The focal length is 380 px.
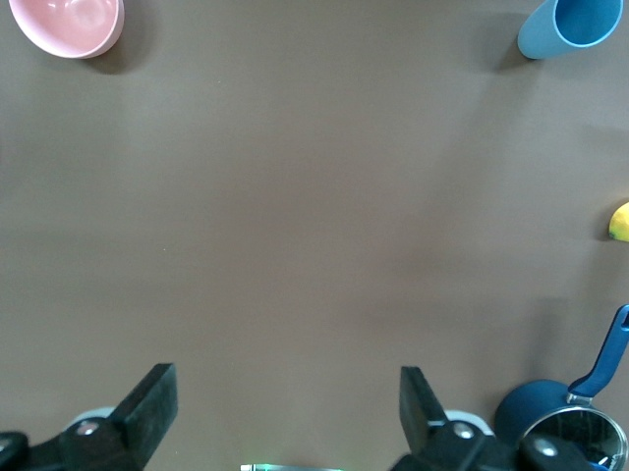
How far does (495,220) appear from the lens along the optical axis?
1.919 ft

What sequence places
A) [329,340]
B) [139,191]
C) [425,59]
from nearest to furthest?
[425,59] → [139,191] → [329,340]

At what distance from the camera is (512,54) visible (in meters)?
0.54

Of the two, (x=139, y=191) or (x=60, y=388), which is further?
(x=60, y=388)

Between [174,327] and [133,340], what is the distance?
75 millimetres

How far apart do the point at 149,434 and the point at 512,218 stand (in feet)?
1.93

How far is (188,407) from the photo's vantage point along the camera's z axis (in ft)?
2.13

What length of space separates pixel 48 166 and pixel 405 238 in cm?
55.3

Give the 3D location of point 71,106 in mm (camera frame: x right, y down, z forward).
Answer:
(-359, -191, 551)

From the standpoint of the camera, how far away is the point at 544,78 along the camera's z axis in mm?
544

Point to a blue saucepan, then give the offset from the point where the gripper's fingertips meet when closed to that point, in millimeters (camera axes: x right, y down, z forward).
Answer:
(559, 422), offset (382, 224, 412)

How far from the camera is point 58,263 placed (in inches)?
23.54

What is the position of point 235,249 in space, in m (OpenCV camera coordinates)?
(-0.127, 0.020, 0.592)

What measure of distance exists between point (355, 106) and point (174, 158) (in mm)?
277

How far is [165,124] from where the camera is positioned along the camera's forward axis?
1.819ft

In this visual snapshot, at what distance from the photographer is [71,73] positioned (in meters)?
0.54

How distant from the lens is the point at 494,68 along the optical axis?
0.54 meters

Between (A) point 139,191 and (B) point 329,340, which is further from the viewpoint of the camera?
(B) point 329,340
